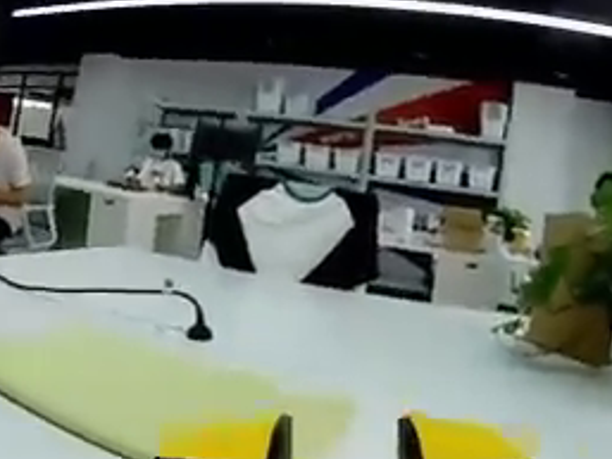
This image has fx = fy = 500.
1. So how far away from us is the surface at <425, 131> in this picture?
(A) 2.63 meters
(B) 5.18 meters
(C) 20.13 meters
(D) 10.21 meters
B
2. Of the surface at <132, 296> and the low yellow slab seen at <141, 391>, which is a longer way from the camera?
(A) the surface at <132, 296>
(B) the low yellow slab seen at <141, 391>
A
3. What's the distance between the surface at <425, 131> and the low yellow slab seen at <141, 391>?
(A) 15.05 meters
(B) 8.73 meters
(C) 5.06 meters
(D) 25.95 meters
C
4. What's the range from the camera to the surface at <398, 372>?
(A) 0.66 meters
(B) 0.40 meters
A
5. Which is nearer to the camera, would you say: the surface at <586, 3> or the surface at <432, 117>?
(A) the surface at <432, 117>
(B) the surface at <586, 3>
B
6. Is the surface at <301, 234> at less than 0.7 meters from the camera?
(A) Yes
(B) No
B
